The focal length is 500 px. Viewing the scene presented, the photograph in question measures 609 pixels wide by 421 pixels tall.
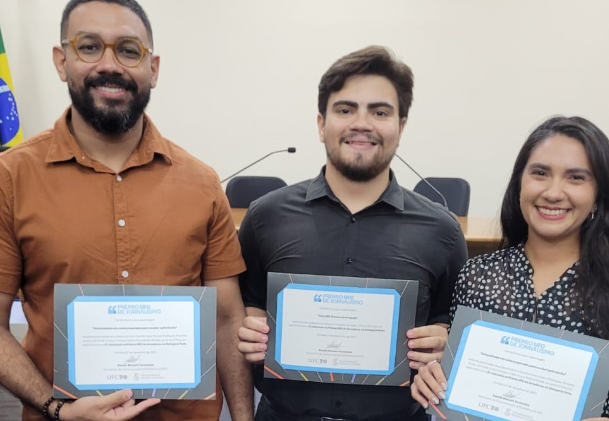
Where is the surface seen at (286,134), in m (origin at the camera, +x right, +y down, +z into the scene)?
(-0.19, -0.79, 5.20)

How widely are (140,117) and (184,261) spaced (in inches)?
16.5

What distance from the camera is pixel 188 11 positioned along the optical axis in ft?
16.4

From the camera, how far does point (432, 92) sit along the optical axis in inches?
201

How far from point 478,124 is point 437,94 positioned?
52 cm

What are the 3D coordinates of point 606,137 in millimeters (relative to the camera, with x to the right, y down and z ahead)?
(839, -203, 1371)

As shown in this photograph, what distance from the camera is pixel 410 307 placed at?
139 cm

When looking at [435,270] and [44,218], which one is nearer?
[44,218]

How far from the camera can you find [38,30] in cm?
500

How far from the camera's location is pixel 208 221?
4.65 ft

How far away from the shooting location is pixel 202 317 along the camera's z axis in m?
1.29

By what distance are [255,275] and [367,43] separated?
3.90 meters

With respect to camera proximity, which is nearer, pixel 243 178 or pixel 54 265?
pixel 54 265

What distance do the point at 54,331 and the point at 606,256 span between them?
4.81 ft

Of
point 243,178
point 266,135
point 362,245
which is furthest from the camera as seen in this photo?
point 266,135

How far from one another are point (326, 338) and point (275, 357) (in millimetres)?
158

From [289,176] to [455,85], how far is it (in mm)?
1937

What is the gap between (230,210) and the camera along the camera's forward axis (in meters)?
1.46

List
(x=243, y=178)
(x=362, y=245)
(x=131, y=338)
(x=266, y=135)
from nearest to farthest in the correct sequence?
(x=131, y=338) → (x=362, y=245) → (x=243, y=178) → (x=266, y=135)

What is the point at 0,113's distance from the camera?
4.75 metres

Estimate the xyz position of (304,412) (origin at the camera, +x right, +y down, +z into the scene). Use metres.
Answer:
(0.00, 0.60, 1.46)

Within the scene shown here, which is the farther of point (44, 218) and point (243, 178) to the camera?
point (243, 178)

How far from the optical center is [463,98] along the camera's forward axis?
200 inches
